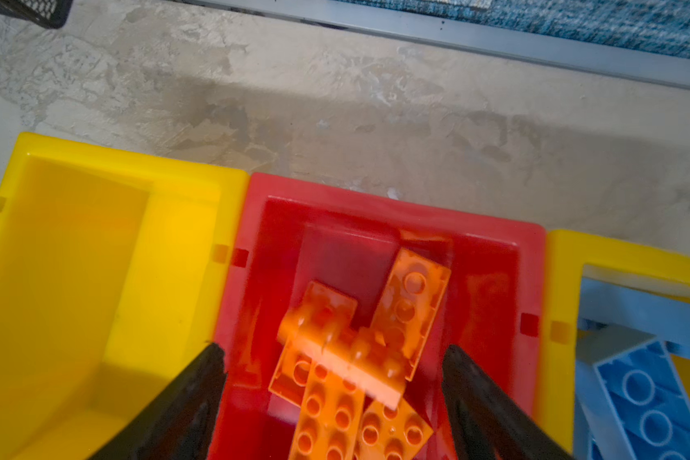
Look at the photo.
Swinging the camera left or right: which one points it more away from the yellow bin at <84, 317>?
=> Right.
After spinning the image half a turn, is the yellow bin at <84, 317> on the left-hand side?
=> No.
If the gripper shifted slightly left, as seen from its camera, would its distance to the orange brick at <415, 290> become smaller or larger?
=> Larger.
